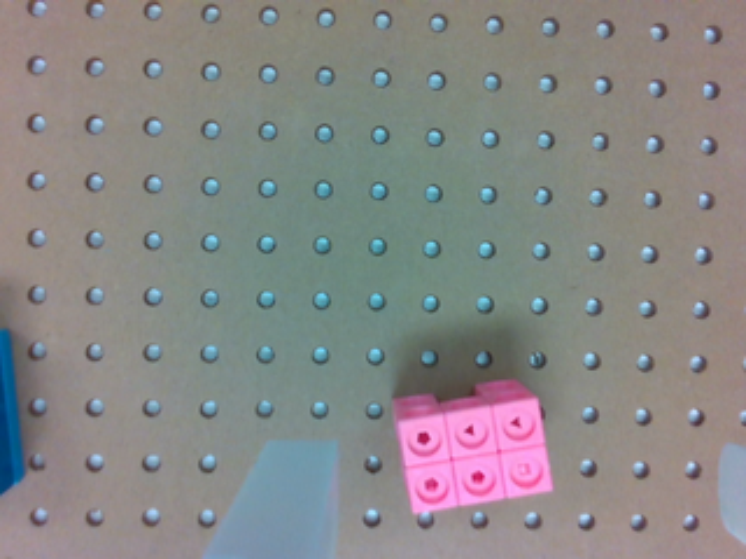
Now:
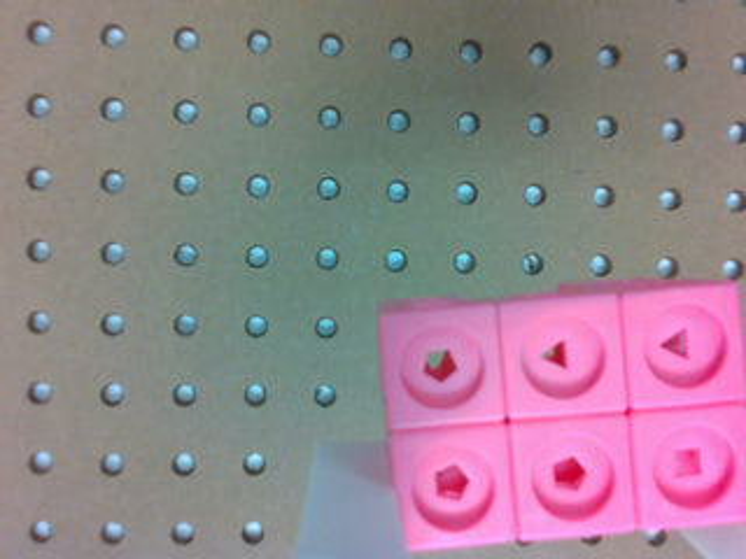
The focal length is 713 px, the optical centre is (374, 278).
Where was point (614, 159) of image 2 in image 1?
[602, 278]
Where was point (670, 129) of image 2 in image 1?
[647, 252]
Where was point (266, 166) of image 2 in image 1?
[328, 286]
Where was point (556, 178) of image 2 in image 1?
[556, 292]
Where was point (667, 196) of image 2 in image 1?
[645, 306]
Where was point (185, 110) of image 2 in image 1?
[265, 243]
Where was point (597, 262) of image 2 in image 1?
[589, 357]
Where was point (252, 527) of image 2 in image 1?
out of view
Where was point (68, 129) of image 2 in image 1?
[176, 259]
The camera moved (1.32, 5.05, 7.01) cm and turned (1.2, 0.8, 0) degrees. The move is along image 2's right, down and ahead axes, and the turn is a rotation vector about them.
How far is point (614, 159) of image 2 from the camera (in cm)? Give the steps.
Same point in image 1: (602, 278)
Lens distortion: small
Corrected for the turn = (602, 278) rotated by (-1.2, -0.8, 0) degrees = (591, 293)
Disparity in y = 293 − 159 = 134 px
Pixels from centre = 293 − 278 = 15 px
Depth = (focal length × move down − pixels from centre × move ahead) ÷ disparity = (713 × 5.05 − 15 × 7.01) ÷ 134 = (3600.65 − 105.15) ÷ 134 = 3495.5 ÷ 134 = 26.1 cm
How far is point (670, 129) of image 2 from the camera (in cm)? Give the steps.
Same point in image 1: (647, 252)
Lens distortion: small
Corrected for the turn = (647, 252) rotated by (-1.2, -0.8, 0) degrees = (636, 267)
Disparity in y = 267 − 129 = 138 px
Pixels from centre = 267 − 278 = -11 px
Depth = (focal length × move down − pixels from centre × move ahead) ÷ disparity = (713 × 5.05 − (-11) × 7.01) ÷ 138 = (3600.65 − (-77.11)) ÷ 138 = 3677.76 ÷ 138 = 26.7 cm
